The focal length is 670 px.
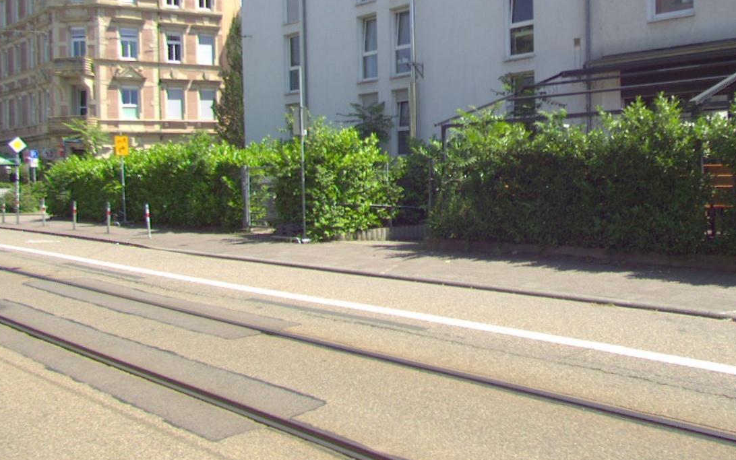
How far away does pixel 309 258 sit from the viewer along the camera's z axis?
1415cm

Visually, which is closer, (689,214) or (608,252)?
(689,214)

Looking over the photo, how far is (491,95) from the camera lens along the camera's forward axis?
63.5 feet

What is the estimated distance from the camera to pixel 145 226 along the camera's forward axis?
728 inches

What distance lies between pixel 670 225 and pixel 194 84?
39572 millimetres

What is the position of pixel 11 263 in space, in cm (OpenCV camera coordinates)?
(-687, 59, 1393)

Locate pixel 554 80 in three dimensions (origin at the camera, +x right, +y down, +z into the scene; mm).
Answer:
(5110, -3963, 17763)

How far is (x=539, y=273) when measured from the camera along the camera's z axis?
1054 centimetres

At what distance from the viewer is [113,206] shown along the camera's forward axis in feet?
76.7

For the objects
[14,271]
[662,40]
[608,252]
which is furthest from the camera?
[662,40]

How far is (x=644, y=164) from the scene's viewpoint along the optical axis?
33.1ft

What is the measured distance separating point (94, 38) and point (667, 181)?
133ft

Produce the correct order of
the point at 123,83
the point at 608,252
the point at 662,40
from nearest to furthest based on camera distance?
the point at 608,252, the point at 662,40, the point at 123,83

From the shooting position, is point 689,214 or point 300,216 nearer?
point 689,214

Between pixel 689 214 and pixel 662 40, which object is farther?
pixel 662 40

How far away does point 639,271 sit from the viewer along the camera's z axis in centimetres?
1021

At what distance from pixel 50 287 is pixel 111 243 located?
9033 mm

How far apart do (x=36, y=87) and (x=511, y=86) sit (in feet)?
120

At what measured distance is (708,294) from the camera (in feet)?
27.3

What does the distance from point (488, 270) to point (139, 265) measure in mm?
7005

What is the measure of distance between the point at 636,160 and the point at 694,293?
2626 millimetres

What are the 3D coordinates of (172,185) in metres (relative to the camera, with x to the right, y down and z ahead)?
(-5.86, -1.35, 21.07)

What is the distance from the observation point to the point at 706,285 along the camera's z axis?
8848 mm
